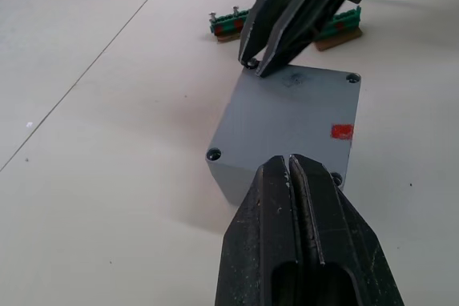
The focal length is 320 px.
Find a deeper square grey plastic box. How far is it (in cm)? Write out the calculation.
Location: (298, 110)
Edge pixels: (217, 129), (350, 146)
Size in the image = √((350 - 217)² + (146 - 129)²) = 134 px
Actual size ≈ 6.8 cm
Depth = focal length · actual size / size in the image = 320 · 6.8 / 134 = 16.2 cm
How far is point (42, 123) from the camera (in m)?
0.259
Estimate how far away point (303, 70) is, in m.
0.179
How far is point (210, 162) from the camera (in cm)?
15.8
